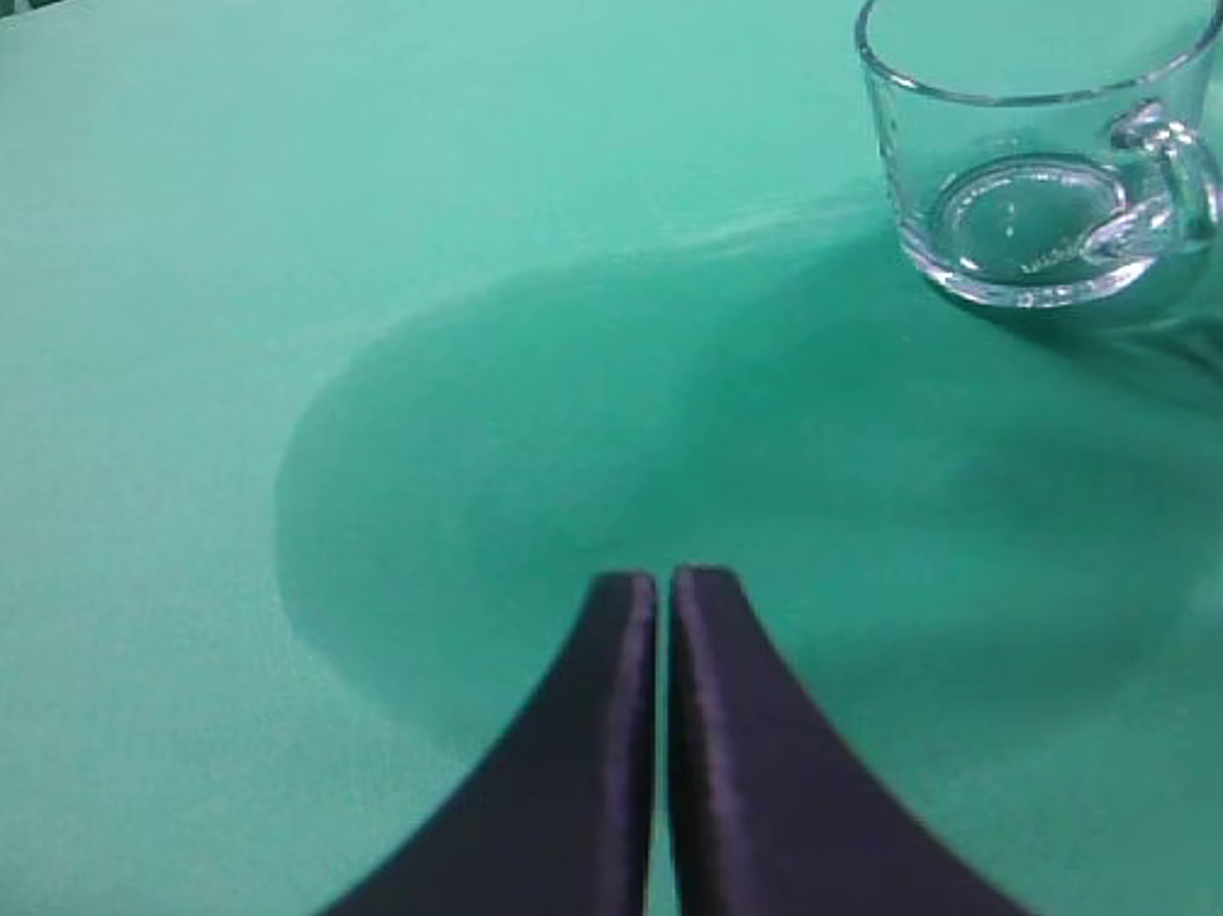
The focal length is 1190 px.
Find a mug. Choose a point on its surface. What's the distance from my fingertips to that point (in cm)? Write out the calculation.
Where the fingertips would meet: at (670, 696), depth ≈ 12.0 cm
Mug: at (1039, 115), depth ≈ 28.9 cm
Forward = object depth − fingertip depth = 28.9 − 12.0 = 16.9 cm
Right of the fingertips ≈ 9.2 cm
Down from the fingertips ≈ -9.0 cm
Straight-line distance = √(forward² + right² + down²) = √(16.9² + 9.2² + (-9.0)²) = 21.2 cm
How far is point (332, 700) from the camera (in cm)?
28.9
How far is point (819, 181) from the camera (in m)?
0.404
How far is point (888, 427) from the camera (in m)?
0.319
